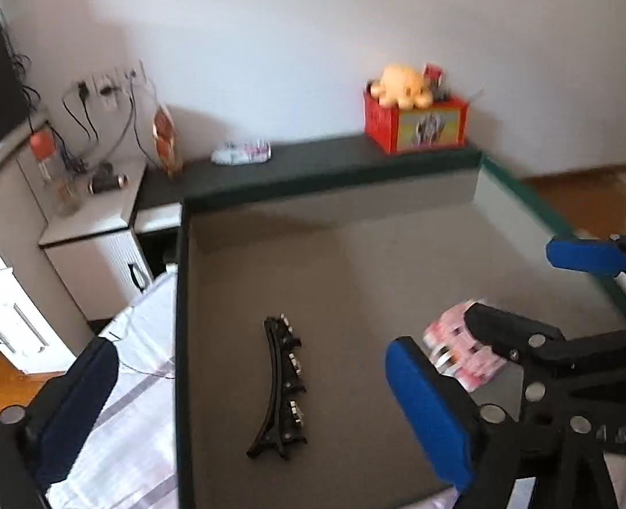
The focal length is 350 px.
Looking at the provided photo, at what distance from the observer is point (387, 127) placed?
1071mm

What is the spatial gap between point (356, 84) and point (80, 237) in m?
1.016

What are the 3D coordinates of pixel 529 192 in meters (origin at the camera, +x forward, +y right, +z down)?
(0.252, 0.183, -0.048)

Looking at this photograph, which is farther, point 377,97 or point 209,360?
point 377,97

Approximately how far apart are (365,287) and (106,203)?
0.894m

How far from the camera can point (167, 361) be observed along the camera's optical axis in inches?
8.24

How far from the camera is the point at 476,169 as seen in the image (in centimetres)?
31.1

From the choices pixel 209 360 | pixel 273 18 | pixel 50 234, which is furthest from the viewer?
pixel 273 18

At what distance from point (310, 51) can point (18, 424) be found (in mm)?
1198

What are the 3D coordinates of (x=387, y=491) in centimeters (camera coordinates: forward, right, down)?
(14.7, 4.3, 11.8)

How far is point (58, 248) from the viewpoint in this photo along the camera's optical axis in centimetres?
79.8

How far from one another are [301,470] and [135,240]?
85.8cm

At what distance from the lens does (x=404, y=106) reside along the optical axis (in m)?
1.002

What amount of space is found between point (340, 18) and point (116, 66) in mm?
740

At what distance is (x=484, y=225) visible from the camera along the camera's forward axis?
0.307 meters

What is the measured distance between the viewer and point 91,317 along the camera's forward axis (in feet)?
3.300

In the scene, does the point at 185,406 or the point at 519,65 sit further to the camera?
the point at 519,65

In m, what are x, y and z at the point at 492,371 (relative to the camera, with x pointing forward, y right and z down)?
(0.177, 0.105, 0.066)

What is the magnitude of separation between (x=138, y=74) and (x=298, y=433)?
3.677 feet

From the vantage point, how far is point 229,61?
3.190 feet

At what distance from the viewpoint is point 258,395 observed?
7.44 inches

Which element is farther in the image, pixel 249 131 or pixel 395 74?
pixel 249 131

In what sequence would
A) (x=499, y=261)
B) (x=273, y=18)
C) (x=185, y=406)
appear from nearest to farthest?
1. (x=185, y=406)
2. (x=499, y=261)
3. (x=273, y=18)
